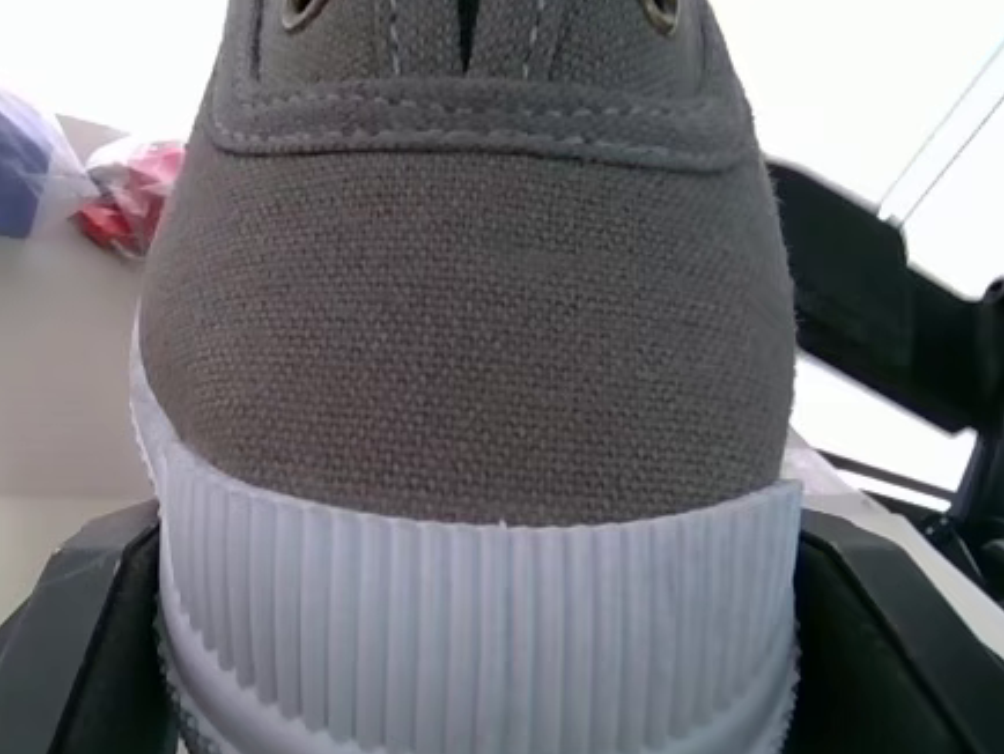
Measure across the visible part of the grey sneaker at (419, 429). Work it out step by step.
Physical size ≈ 5.2 cm
Opposite edges: (139, 429), (785, 429)
Apparent size = 785 - 139 = 646 px
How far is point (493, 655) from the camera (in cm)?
6.2
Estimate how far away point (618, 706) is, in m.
0.06
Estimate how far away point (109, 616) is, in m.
0.07
